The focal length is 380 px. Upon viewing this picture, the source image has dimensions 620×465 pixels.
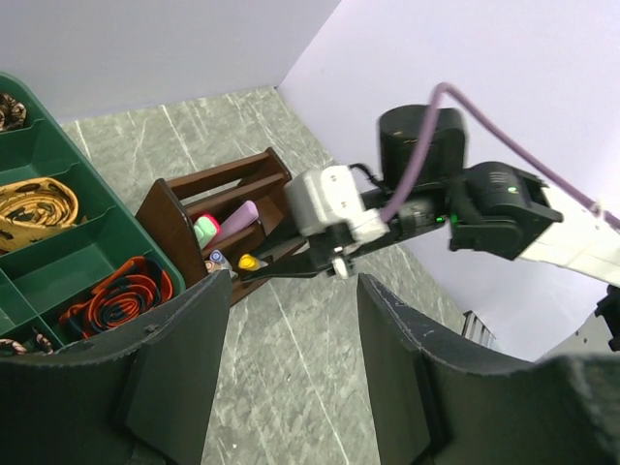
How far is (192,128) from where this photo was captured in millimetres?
642

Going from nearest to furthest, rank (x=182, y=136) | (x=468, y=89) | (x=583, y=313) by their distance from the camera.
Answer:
(x=182, y=136), (x=468, y=89), (x=583, y=313)

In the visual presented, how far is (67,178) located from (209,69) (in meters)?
0.34

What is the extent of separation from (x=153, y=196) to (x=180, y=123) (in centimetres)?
29.4

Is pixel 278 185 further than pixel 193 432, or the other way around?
pixel 278 185

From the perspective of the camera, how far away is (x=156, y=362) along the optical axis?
0.261 feet

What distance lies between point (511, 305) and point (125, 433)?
0.94 m

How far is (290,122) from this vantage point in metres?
0.84

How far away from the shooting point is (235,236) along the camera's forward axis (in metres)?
0.43

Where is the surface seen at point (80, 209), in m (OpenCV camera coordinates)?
(-0.250, -0.028, 0.412)

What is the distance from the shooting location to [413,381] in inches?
2.75

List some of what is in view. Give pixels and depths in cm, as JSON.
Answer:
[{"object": "dark brown organiser", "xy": [167, 225], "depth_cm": 38.5}]

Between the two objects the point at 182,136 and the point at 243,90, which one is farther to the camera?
the point at 243,90

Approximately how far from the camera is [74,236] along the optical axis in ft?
1.26

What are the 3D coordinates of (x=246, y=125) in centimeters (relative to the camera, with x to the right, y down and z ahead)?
(-12.1, -21.3, 73.8)

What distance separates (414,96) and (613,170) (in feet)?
1.23

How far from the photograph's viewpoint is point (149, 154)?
556 mm

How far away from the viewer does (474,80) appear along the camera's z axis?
702 mm
